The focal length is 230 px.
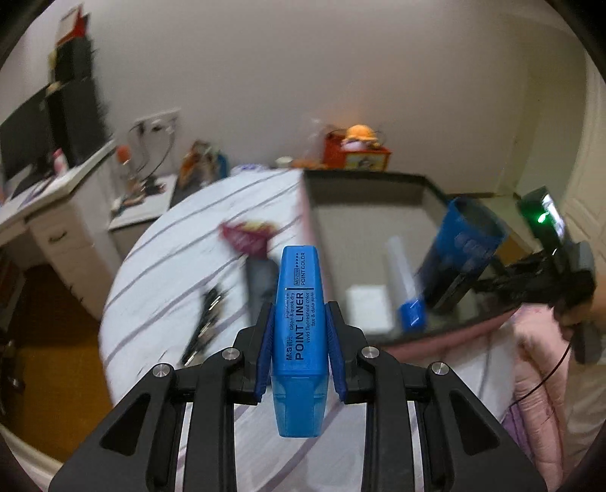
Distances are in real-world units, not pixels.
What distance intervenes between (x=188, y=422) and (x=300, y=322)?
12.5 cm

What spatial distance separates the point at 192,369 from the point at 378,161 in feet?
4.375

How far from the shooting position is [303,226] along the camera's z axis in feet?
1.087

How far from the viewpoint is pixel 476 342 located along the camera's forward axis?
0.191 meters

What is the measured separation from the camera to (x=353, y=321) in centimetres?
19.5

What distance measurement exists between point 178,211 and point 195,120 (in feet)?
2.896

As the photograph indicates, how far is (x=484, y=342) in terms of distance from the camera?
189 millimetres

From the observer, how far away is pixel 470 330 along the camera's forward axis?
165 mm

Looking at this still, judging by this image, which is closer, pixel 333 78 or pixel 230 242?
pixel 230 242

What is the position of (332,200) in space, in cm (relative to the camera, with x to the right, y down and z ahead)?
(5.8, -8.1, 37.9)

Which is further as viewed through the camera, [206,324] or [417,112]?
[417,112]

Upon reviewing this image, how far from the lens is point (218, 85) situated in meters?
0.871

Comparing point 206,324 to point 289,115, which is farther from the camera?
point 289,115

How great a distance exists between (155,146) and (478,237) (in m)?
1.294

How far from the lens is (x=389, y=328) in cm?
19.2

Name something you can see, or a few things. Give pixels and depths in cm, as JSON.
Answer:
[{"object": "blue-and-black cup", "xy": [460, 253], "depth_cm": 16.8}, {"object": "white card", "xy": [368, 309], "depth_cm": 20.5}, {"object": "striped white bed", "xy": [171, 265], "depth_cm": 26.6}, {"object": "blue highlighter", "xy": [301, 322], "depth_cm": 10.4}, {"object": "black remote", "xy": [261, 280], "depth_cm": 23.9}, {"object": "black hair clip", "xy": [204, 324], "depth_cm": 20.8}]

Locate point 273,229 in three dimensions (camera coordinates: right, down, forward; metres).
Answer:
(-0.034, -0.026, 0.325)

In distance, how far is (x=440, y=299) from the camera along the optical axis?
0.664 ft
